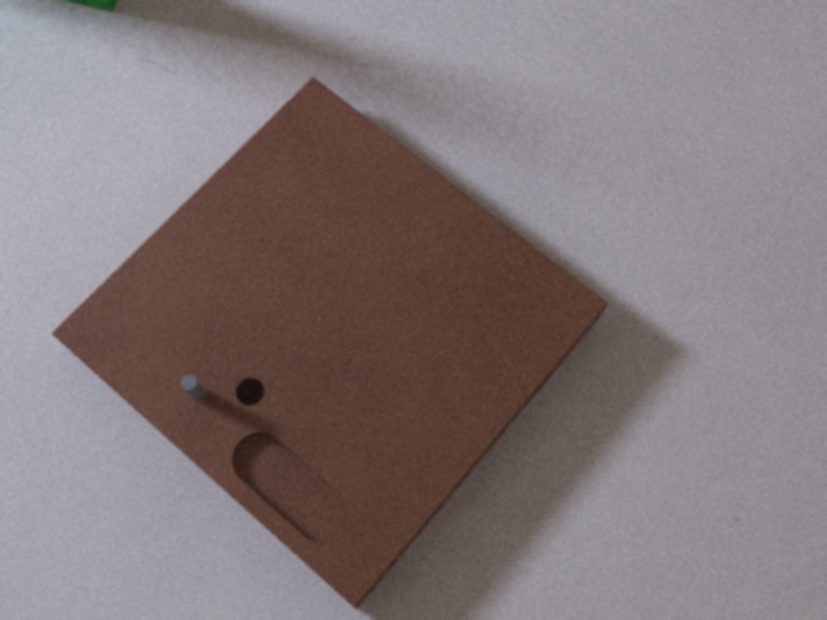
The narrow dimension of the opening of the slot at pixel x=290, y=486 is 0.6 in.
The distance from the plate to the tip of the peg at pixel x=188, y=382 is 0.6 in.
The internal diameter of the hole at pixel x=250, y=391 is 0.3 in.
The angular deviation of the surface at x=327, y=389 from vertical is 90 degrees.
